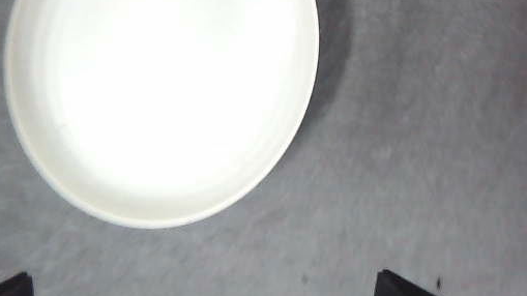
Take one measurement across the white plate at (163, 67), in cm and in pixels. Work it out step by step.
Actual size ≈ 19.9 cm
Opposite edges: (4, 78), (315, 78)
Size in pixels = 315 − 4 = 311 px
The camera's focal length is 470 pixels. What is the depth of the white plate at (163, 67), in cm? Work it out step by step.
Depth = focal length × actual size / size in pixels = 470 × 19.9 / 311 = 30.1 cm
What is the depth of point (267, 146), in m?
0.273
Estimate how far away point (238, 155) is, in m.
0.285
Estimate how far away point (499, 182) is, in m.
0.258
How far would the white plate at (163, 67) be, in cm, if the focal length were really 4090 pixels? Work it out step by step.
Depth = focal length × actual size / size in pixels = 4090 × 19.9 / 311 = 261.7 cm
